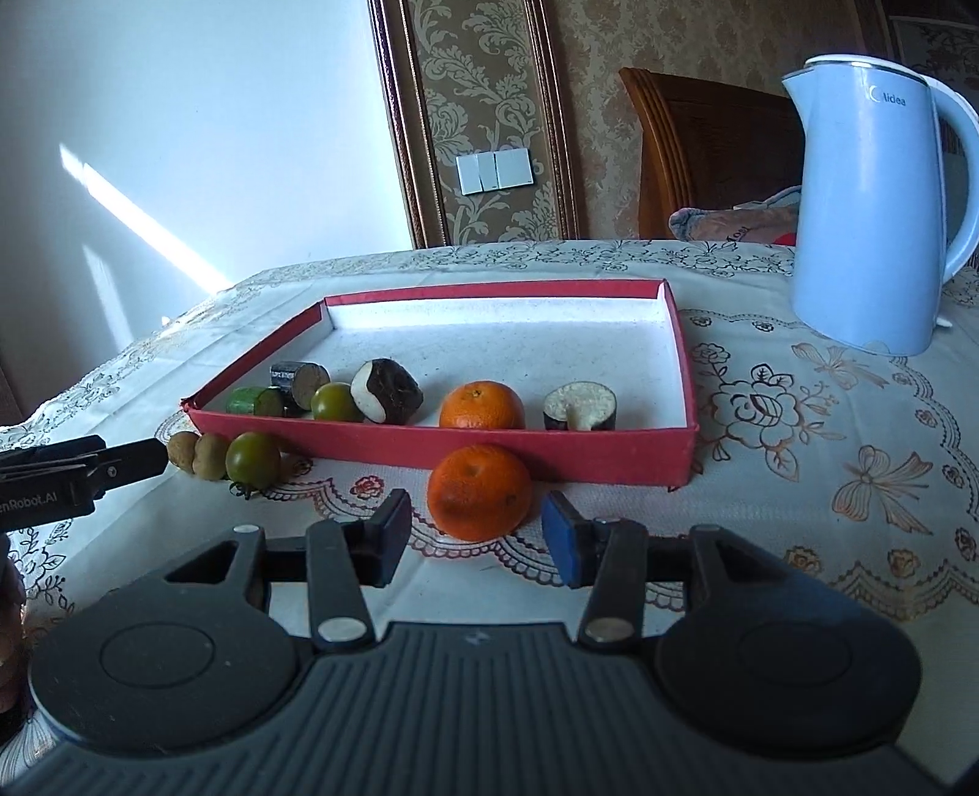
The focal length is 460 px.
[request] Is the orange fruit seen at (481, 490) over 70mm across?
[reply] No.
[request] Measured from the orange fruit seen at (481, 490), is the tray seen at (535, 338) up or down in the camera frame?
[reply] Up.
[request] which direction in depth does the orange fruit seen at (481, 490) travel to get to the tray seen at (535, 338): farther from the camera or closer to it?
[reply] Farther.
